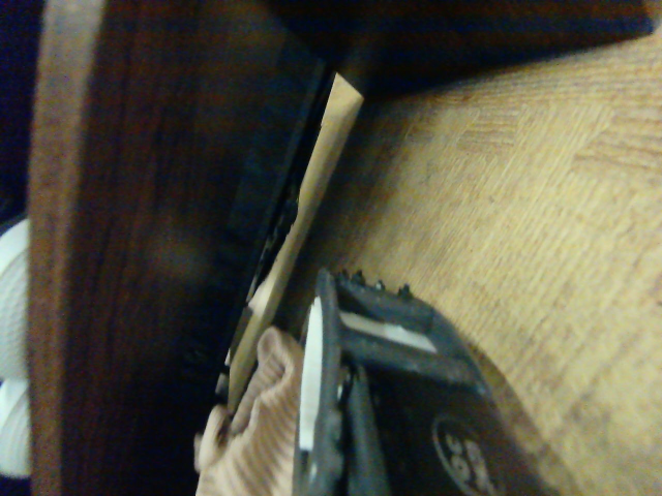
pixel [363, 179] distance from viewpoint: 9 in
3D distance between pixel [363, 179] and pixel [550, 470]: 7 in
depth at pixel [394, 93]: 9 in
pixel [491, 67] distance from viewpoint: 5 in
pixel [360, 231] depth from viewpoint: 8 in
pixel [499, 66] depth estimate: 5 in
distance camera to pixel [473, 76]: 6 in
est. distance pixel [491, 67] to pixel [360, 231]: 5 in
